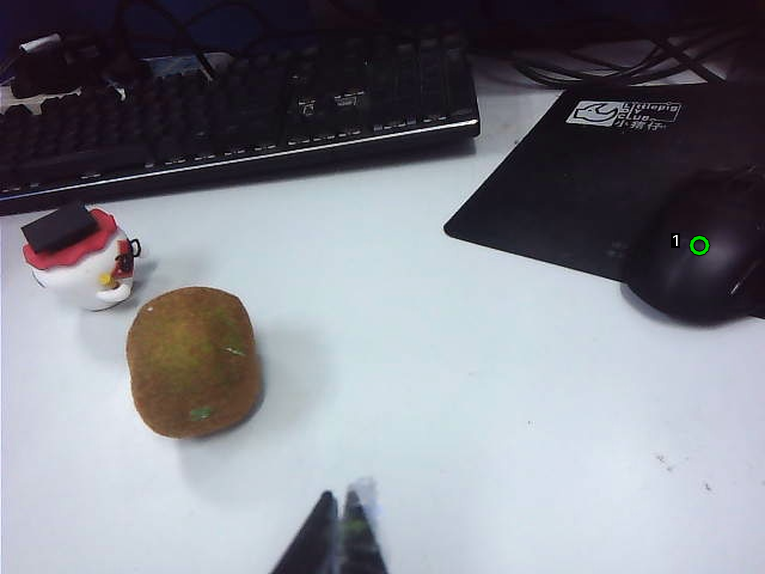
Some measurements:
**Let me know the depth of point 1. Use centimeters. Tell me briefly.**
24.9 centimeters or so.

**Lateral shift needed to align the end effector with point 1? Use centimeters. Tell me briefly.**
Should be 14.7 centimeters to the right.

